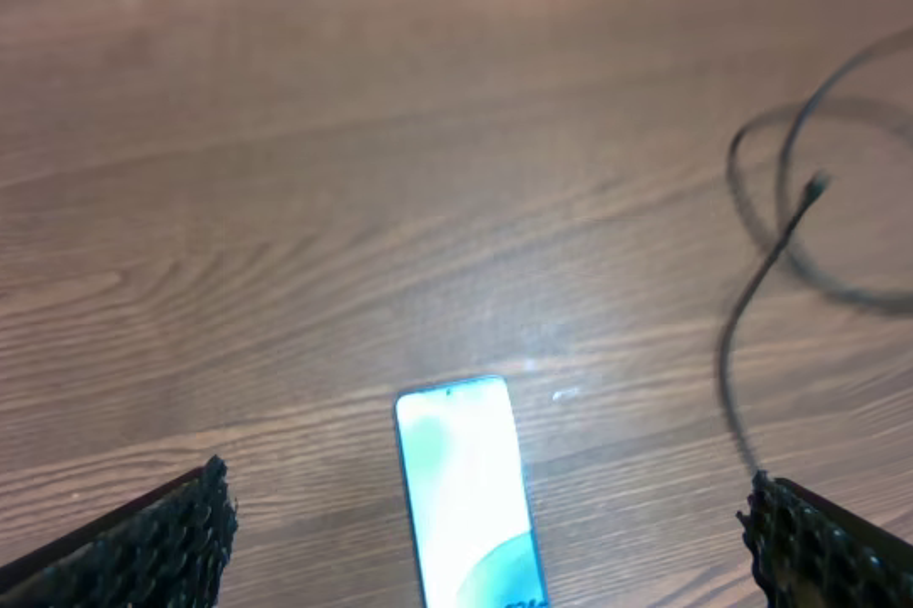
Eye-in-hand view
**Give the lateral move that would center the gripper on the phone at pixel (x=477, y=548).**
About 1 cm left.

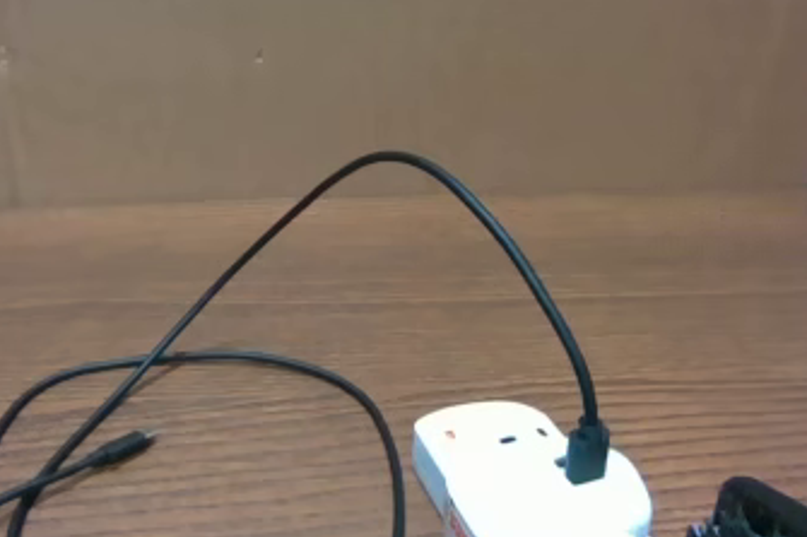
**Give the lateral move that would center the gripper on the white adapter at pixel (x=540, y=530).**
About 7 cm right.

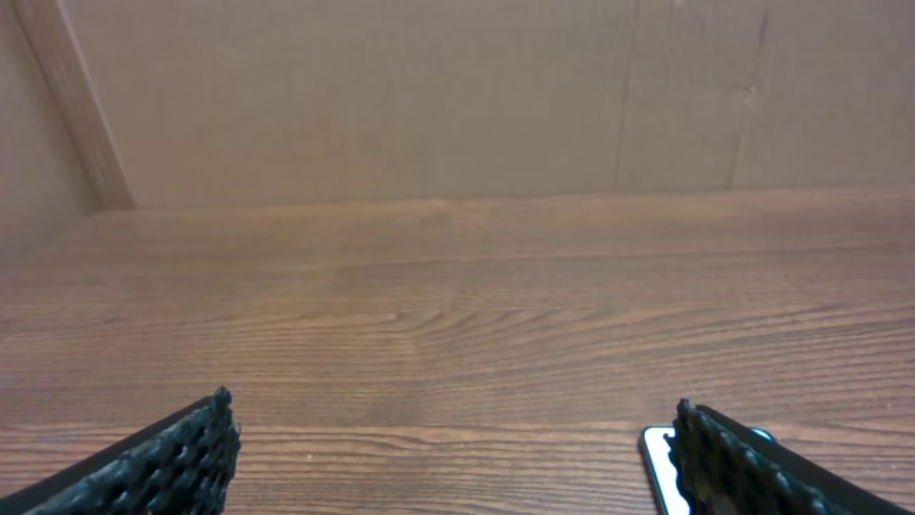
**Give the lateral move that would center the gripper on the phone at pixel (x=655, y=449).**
About 12 cm right.

